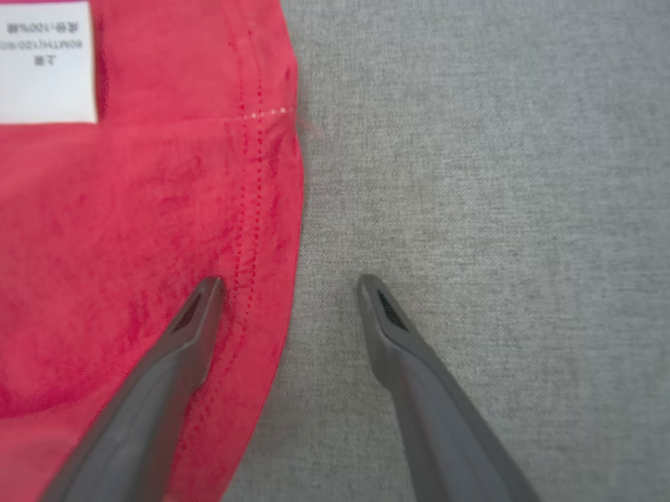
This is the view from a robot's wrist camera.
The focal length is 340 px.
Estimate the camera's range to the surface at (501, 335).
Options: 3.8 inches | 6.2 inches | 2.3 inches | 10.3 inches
3.8 inches
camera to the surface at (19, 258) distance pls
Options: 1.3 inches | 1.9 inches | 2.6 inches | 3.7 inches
3.7 inches
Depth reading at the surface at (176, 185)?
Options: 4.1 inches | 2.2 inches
4.1 inches
